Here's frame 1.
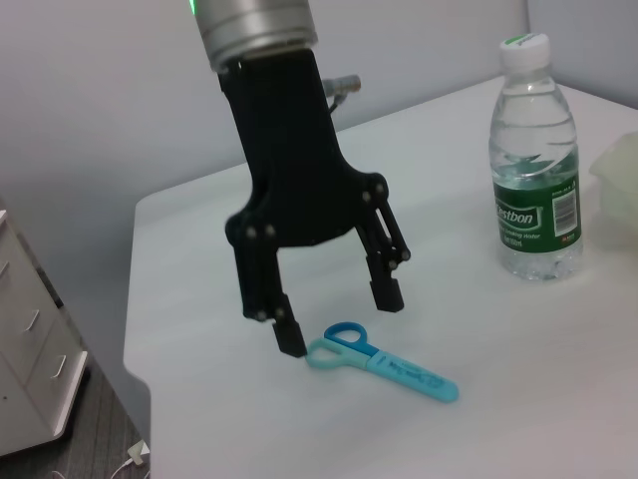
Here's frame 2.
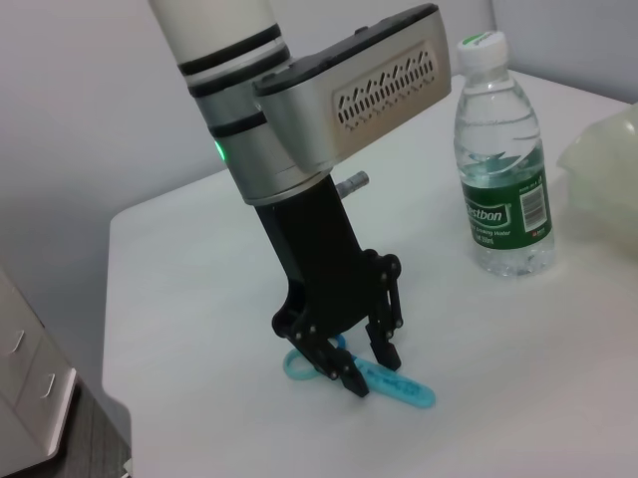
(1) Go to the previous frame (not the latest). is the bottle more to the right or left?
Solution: Right.
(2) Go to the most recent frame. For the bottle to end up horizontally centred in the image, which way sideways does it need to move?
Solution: Left.
